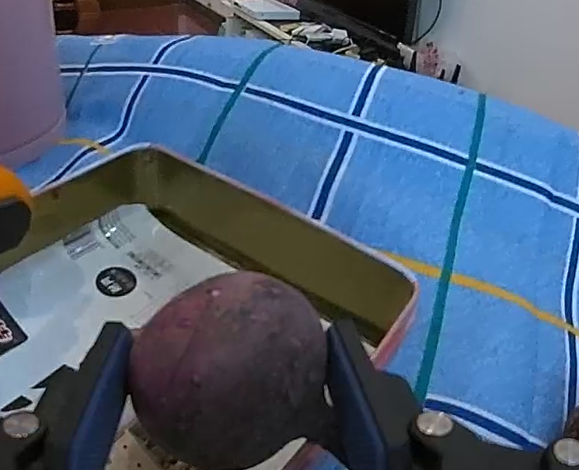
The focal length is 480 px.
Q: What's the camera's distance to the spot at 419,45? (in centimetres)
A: 164.4 centimetres.
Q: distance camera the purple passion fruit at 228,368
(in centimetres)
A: It's roughly 9.3 centimetres from the lens.
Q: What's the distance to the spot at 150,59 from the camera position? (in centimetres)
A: Around 33.2 centimetres.
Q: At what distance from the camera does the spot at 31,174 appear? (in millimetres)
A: I'd estimate 272 millimetres.
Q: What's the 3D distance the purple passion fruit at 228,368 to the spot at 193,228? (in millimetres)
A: Around 150 millimetres.
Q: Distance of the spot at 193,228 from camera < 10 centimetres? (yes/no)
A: no
